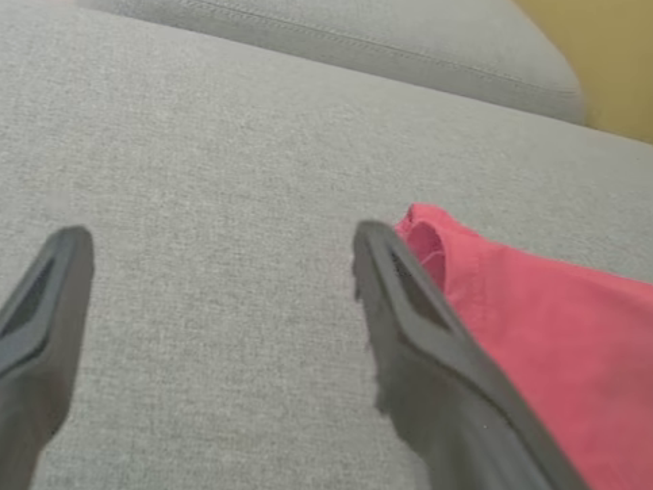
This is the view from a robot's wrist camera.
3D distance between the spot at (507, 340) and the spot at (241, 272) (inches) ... 4.0
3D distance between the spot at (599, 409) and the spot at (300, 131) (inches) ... 7.9
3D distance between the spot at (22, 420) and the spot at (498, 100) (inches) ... 28.3
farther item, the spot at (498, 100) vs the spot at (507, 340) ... spot at (498, 100)
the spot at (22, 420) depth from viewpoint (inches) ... 2.8
